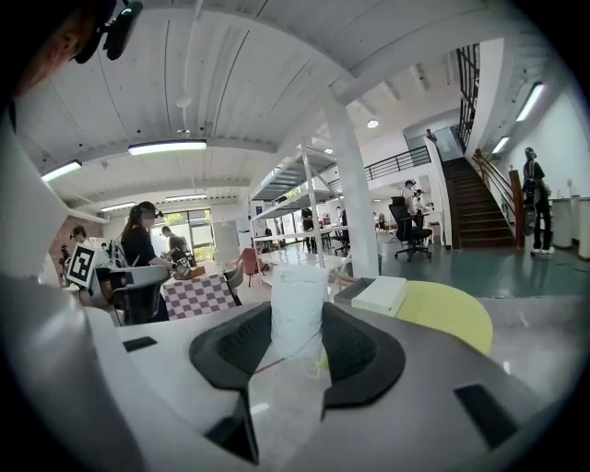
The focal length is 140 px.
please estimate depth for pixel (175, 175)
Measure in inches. 106.2 in
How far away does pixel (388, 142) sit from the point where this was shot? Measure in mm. 5446 mm
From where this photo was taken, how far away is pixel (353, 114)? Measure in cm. 432.9 cm
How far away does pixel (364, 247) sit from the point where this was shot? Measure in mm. 1421 mm
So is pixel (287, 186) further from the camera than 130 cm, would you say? Yep
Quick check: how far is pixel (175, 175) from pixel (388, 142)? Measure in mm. 8641 mm
